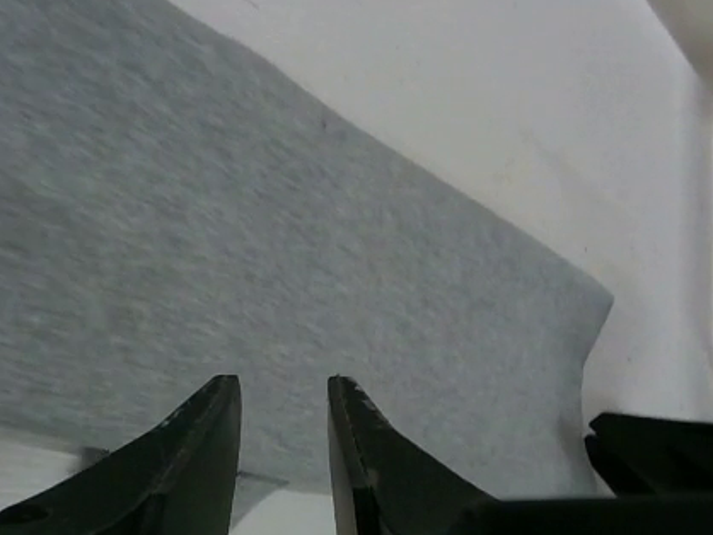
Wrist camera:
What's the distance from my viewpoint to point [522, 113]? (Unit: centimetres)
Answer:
I'd say 42.7 cm.
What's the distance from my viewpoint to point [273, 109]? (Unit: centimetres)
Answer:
I'd say 27.5 cm.
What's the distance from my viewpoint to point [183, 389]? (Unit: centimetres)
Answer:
I'd say 22.6 cm.
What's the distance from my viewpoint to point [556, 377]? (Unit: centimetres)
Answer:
I'd say 41.5 cm.
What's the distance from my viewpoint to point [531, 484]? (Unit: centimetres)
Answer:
I'd say 37.9 cm.
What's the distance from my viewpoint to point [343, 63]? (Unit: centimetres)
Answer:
I'd say 31.2 cm.
